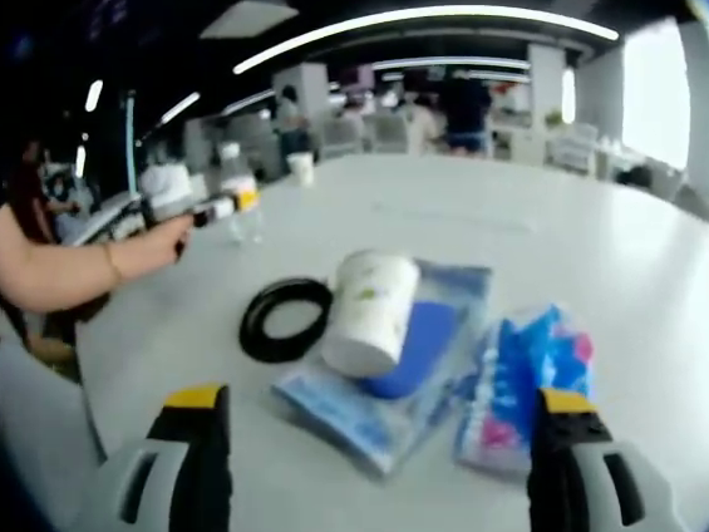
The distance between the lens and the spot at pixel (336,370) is 20 cm.
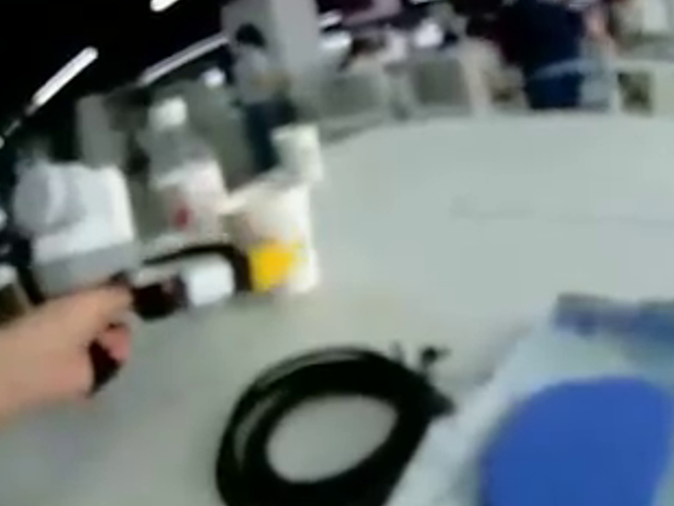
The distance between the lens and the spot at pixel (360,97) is 285 cm.
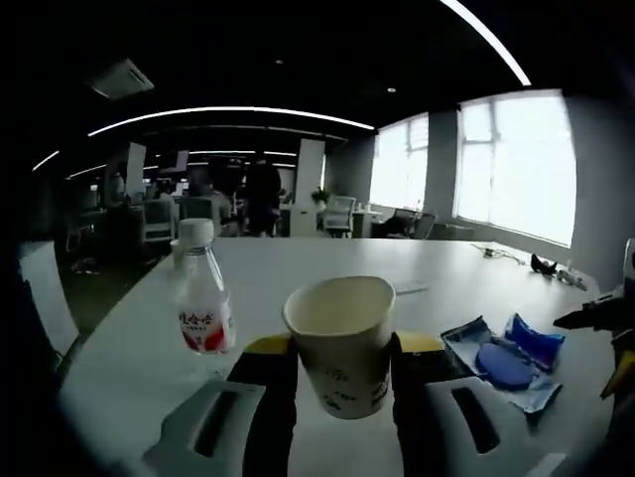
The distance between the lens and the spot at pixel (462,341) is 26 cm.
